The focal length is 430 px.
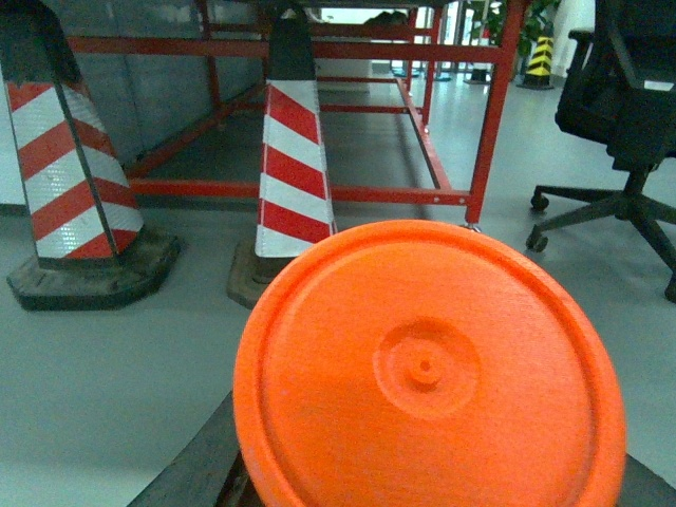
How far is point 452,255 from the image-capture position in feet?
0.215

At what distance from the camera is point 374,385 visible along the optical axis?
66mm

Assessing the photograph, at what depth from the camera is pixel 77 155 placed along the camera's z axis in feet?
3.052

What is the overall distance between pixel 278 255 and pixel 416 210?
0.696 meters

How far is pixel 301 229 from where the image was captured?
41.00 inches

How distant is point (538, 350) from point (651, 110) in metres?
1.219

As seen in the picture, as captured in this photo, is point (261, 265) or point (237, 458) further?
point (261, 265)

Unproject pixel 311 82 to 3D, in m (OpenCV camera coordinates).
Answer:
(-0.076, -0.391, 0.927)

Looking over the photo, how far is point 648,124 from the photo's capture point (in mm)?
1012

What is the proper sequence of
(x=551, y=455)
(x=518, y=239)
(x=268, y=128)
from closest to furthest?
(x=551, y=455) → (x=268, y=128) → (x=518, y=239)

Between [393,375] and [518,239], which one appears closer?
[393,375]

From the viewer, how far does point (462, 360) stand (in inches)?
2.56

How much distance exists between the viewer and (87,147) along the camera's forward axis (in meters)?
0.951

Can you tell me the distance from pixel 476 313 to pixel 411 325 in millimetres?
10

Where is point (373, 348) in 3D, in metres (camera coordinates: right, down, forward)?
(0.004, 0.013, 0.066)

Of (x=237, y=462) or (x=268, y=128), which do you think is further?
(x=268, y=128)

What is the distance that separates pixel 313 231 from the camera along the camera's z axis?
1.048 metres

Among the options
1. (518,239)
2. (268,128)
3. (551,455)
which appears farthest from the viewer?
(518,239)

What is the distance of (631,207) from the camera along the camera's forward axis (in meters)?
1.282

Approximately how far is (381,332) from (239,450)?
2.9 cm

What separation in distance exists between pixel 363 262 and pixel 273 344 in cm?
1.9

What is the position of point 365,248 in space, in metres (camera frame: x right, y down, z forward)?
(0.003, -0.002, 0.066)

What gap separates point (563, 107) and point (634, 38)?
219 millimetres
